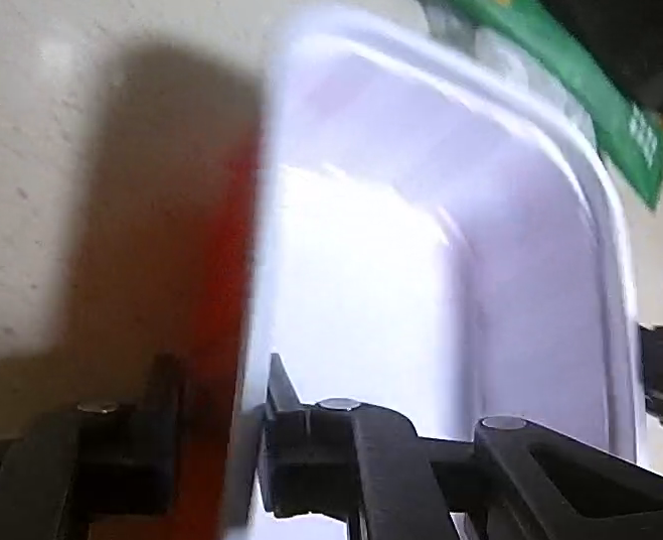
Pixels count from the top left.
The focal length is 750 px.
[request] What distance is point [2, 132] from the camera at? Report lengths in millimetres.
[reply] around 168mm
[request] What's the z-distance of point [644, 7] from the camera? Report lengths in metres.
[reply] around 0.37m
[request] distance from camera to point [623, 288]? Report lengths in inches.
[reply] around 8in
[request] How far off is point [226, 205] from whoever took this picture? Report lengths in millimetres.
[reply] around 196mm
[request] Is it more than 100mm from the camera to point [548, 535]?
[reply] no
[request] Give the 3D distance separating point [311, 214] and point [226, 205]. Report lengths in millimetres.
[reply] around 26mm
